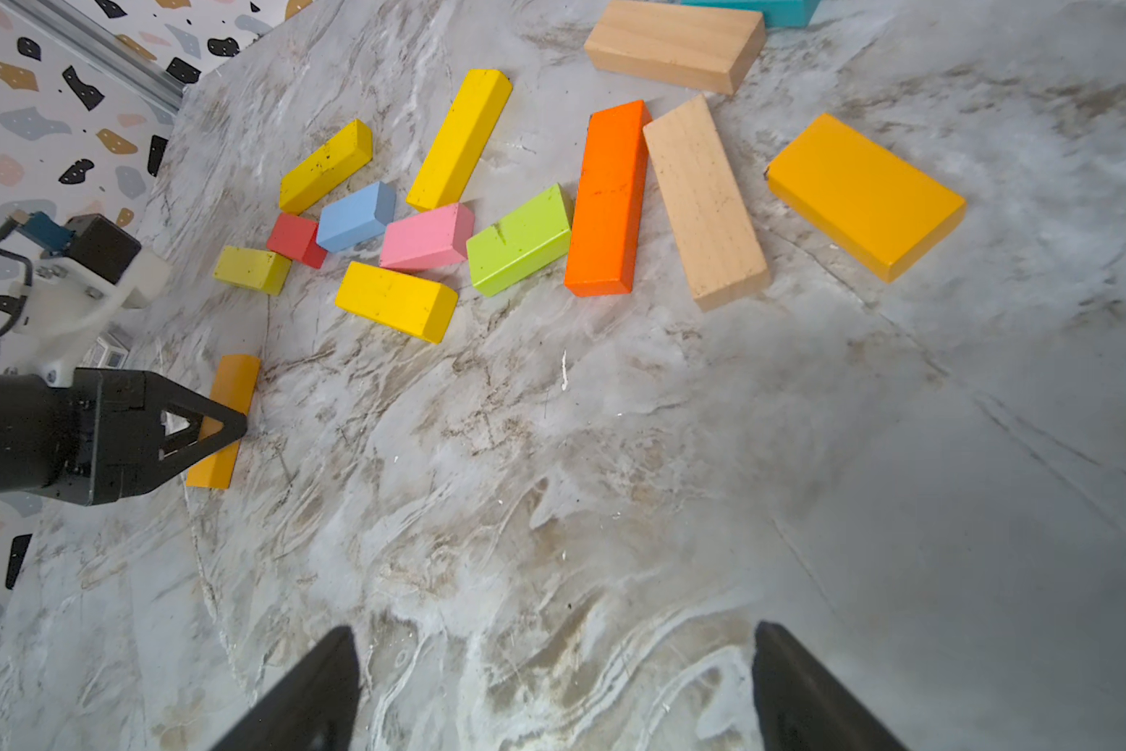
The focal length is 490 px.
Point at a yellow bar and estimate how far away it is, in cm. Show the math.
Position in the image: (483, 94)
Endpoints: (428, 210), (495, 70)
Apparent size = √((495 - 428)² + (210 - 70)²) = 155 px
Real size ≈ 8.9 cm
Distance from the camera = focal length × real size / apparent size = 490 × 8.9 / 155 = 28.1 cm
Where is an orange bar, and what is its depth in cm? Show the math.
Position in the image: (599, 272)
Endpoints: (597, 295), (621, 105)
Apparent size = √((621 - 597)² + (295 - 105)²) = 192 px
Real size ≈ 9.1 cm
Distance from the camera = focal length × real size / apparent size = 490 × 9.1 / 192 = 23.2 cm
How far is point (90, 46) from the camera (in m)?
0.603
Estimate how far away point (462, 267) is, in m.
0.284
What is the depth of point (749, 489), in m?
0.177
